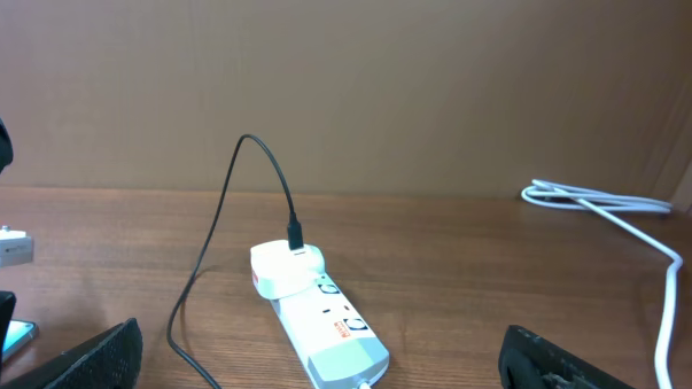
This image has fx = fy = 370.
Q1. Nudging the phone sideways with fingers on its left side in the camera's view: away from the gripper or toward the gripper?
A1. toward the gripper

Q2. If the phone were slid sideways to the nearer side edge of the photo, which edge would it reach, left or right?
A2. left

